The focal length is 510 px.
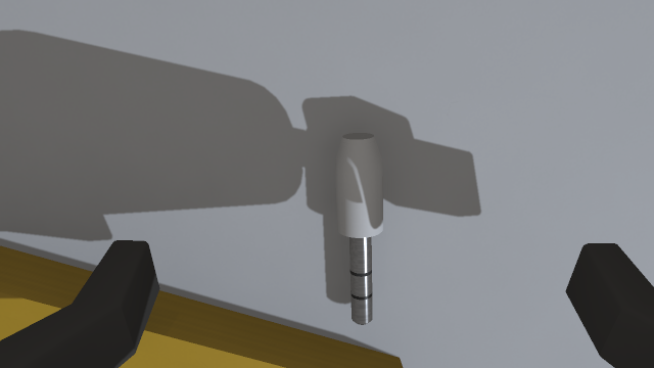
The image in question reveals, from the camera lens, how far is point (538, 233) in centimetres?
15.6

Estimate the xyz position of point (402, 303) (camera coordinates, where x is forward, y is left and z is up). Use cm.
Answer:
(15.9, -2.4, -3.7)

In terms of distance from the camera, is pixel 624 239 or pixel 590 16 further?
pixel 624 239

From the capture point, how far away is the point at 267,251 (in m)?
0.150

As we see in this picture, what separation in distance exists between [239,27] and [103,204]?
2.45 inches

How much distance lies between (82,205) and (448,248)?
0.352 feet

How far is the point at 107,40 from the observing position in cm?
12.9

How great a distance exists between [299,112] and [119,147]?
50 mm

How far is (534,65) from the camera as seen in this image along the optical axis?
0.140 m

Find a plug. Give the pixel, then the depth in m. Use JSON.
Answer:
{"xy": [360, 213], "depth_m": 0.135}

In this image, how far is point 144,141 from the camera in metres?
0.137

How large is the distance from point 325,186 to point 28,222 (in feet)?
0.275

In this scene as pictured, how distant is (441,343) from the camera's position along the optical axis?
0.165 m

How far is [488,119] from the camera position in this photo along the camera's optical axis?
5.64 inches

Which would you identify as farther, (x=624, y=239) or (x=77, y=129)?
(x=624, y=239)

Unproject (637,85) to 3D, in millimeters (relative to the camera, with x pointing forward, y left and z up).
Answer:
(144, -88, 28)

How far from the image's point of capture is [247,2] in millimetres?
129

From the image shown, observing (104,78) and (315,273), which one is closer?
(104,78)
